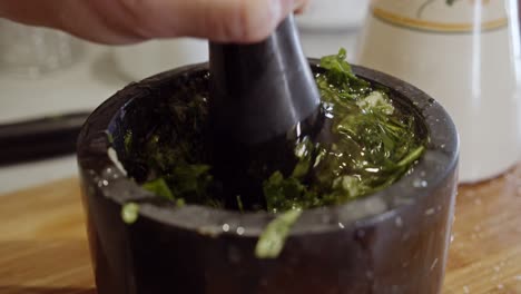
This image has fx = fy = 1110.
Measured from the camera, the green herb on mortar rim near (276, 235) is 37 centimetres away.
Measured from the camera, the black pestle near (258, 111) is 42 centimetres away.
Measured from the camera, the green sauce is 44 centimetres away.
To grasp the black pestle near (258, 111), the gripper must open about 4 centimetres.
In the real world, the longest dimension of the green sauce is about 12 centimetres.
